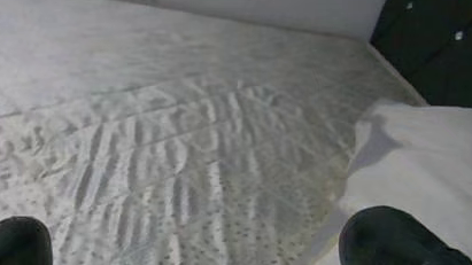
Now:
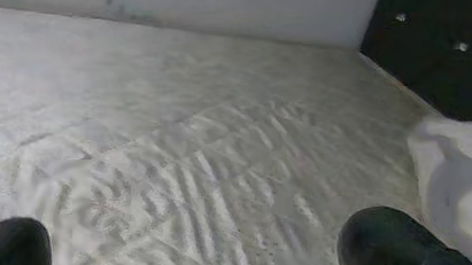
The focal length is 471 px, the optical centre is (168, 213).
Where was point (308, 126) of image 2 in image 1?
[267, 106]
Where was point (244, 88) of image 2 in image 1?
[215, 67]
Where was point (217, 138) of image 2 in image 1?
[158, 108]
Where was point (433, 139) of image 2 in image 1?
[372, 120]
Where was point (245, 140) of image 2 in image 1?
[187, 112]
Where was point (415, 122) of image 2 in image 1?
hidden
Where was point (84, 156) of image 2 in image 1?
[13, 111]
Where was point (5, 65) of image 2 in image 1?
out of view
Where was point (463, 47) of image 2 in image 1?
[458, 36]
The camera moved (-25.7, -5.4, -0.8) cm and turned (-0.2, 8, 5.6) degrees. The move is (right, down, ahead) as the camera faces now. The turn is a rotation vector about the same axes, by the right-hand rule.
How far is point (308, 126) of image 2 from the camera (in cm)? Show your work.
In image 1: (267, 106)
Lens distortion: small
With the camera's turn undone = (267, 106) rotated by (0.2, -8, -5.6) degrees = (189, 100)
Parallax in x = 189 − 308 = -119 px
Pixels from centre = 189 − 168 = 21 px
Depth = (focal length × move right − pixels from centre × move ahead) / parallax = (471 × (-25.7) − 21 × (-0.8)) / (-119) = (-12104.7 − (-16.8)) / (-119) = -12087.9 / (-119) = 101.6 cm
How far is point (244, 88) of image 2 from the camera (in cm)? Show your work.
In image 1: (215, 67)
Lens distortion: small
With the camera's turn undone = (215, 67) rotated by (0.2, -8, -5.6) degrees = (135, 65)
Parallax in x = 135 − 244 = -109 px
Pixels from centre = 135 − 168 = -33 px
Depth = (focal length × move right − pixels from centre × move ahead) / parallax = (471 × (-25.7) − (-33) × (-0.8)) / (-109) = (-12104.7 − 26.4) / (-109) = -12131.1 / (-109) = 111.3 cm
